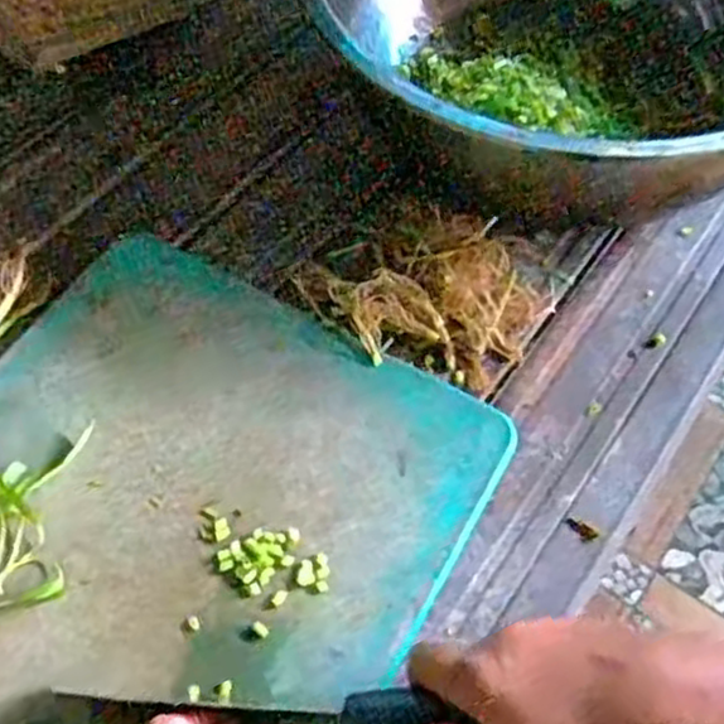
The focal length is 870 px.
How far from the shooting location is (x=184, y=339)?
55.5 centimetres

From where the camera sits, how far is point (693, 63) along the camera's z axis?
2.076 feet

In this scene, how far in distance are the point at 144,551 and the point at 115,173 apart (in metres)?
0.283

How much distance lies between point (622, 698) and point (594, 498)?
15.7 centimetres

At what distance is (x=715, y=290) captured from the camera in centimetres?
57.3

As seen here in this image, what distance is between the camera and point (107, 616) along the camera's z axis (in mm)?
473

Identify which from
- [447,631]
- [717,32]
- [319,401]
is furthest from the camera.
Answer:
[717,32]

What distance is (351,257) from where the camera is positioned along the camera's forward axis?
588 mm

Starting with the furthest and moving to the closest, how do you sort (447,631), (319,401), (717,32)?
(717,32)
(319,401)
(447,631)

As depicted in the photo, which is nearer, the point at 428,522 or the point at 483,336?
the point at 428,522

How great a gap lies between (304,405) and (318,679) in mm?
156

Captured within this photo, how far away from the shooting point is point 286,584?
1.546 ft

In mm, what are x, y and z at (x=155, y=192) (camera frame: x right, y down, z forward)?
(-147, -122, 619)

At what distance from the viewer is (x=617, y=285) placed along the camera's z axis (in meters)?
0.574

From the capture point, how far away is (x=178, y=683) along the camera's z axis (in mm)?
451

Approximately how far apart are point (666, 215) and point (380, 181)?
0.672ft

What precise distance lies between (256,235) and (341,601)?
0.262 metres

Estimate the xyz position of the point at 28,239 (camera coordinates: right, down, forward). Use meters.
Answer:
(-0.223, -0.083, 0.588)

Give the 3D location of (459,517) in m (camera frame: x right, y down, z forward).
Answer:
(0.055, 0.086, 0.490)

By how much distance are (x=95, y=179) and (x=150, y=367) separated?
0.559ft

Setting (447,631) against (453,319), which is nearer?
(447,631)

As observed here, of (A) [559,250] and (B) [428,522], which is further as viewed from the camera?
(A) [559,250]

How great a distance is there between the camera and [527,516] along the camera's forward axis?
1.638 feet
